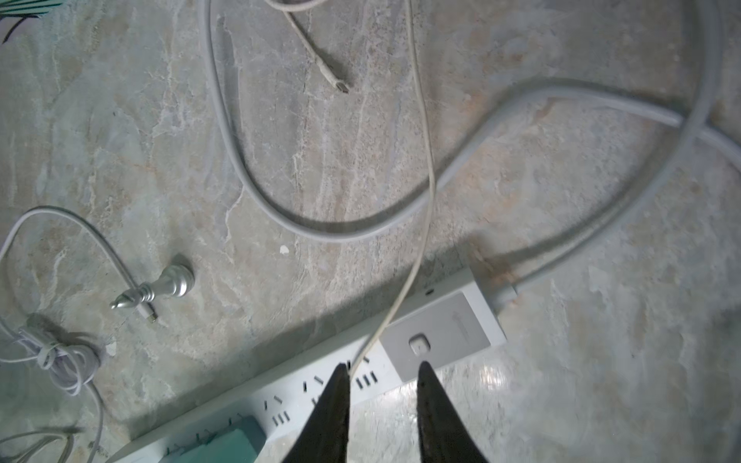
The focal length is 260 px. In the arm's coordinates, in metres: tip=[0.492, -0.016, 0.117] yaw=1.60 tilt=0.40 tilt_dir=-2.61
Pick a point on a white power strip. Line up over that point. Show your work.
White power strip: pixel (444, 326)
Where the gripper would land: (405, 286)
Error right in the image ≈ 0.027 m
Error up in the image ≈ -0.019 m
Image right, in the arm's axes = (cos(yaw), sin(yaw)) = (cos(1.60), sin(1.60)) = (-0.029, 1.000)
Image up, in the arm's axes = (-sin(yaw), cos(yaw)) = (-1.000, -0.029)
Move = error right · image right + error up · image up = 0.027 · (-0.029, 1.000) + (-0.019) · (-1.000, -0.029) = (0.018, 0.028) m
Goal = tip + move = (0.492, -0.016) + (0.018, 0.028) = (0.510, 0.012) m
Distance to move = √(0.018² + 0.028²) = 0.033 m
Lined up before moving (within 0.02 m)? 0.033 ≥ 0.02, so no
